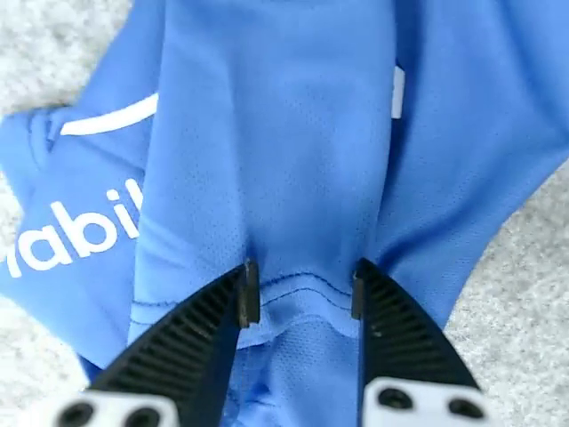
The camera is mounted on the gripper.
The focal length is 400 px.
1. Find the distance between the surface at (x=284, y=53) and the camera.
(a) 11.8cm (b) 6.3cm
(a) 11.8cm
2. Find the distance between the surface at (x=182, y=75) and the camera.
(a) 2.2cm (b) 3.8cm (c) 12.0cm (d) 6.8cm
(c) 12.0cm
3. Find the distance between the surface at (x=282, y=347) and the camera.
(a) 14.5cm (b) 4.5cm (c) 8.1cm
(a) 14.5cm
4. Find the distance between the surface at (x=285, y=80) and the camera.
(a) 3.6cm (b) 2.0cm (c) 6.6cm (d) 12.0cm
(d) 12.0cm
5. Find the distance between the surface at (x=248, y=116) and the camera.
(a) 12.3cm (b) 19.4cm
(a) 12.3cm
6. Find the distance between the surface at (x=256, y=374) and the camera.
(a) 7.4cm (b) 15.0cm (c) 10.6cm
(b) 15.0cm
